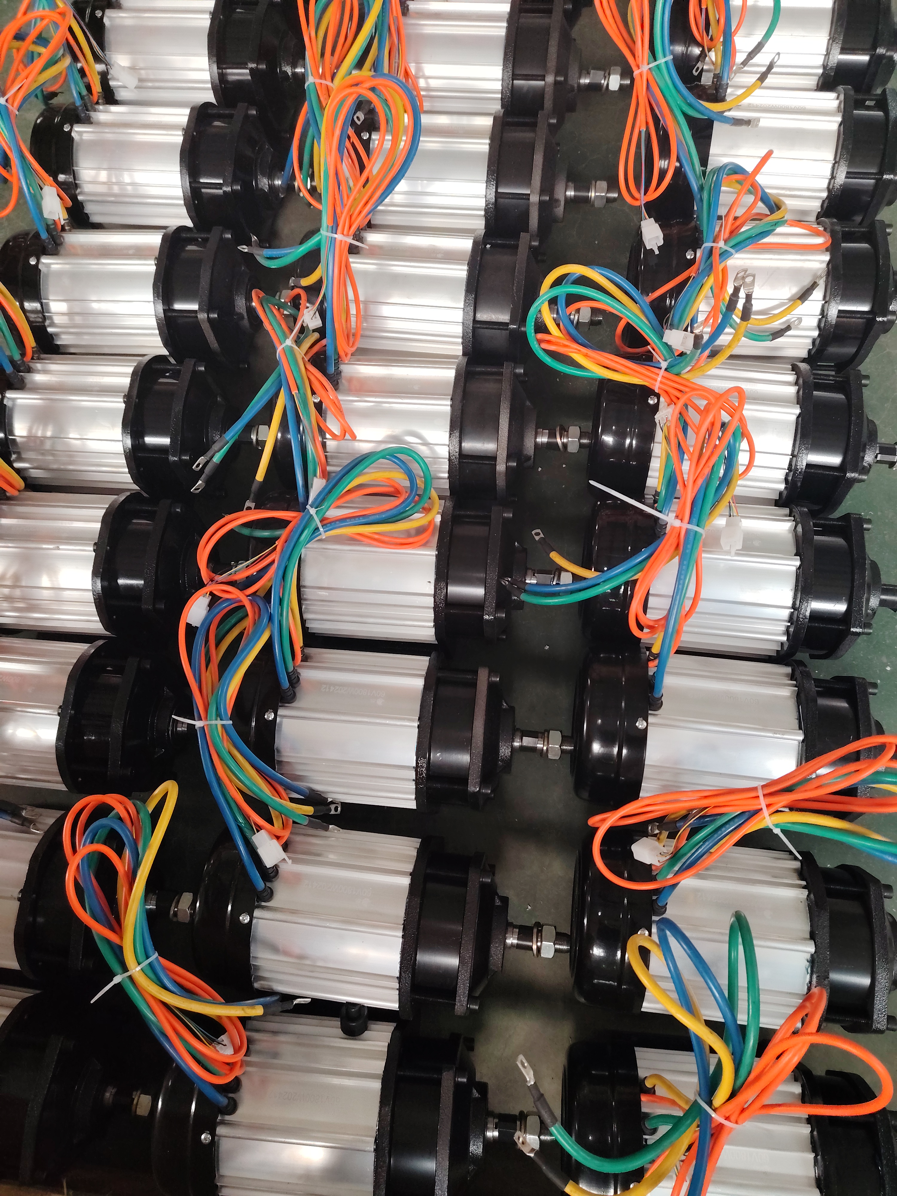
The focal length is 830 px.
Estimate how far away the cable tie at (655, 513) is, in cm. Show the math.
Edge pixels: (589, 483), (704, 533)
True span ≈ 10.4 cm
Span in pixels = √((704 − 589)² + (533 − 483)²) = 125 px
Depth = focal length × true span / span in pixels = 830 × 10.4 / 125 = 69.1 cm
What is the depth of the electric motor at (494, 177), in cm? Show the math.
Edge pixels: (406, 172), (617, 194)
True span ≈ 24.0 cm
Span in pixels = √((617 − 406)² + (194 − 172)²) = 212 px
Depth = focal length × true span / span in pixels = 830 × 24.0 / 212 = 94.0 cm
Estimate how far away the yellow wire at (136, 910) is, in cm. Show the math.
Edge pixels: (137, 803), (229, 1033)
True span ≈ 19.4 cm
Span in pixels = √((229 − 137)² + (1033 − 803)²) = 248 px
Depth = focal length × true span / span in pixels = 830 × 19.4 / 248 = 64.9 cm
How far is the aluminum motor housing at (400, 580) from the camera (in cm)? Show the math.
Edge pixels: (300, 560), (525, 577)
True span ≈ 22.4 cm
Span in pixels = √((525 − 300)² + (577 − 560)²) = 226 px
Depth = focal length × true span / span in pixels = 830 × 22.4 / 226 = 82.3 cm
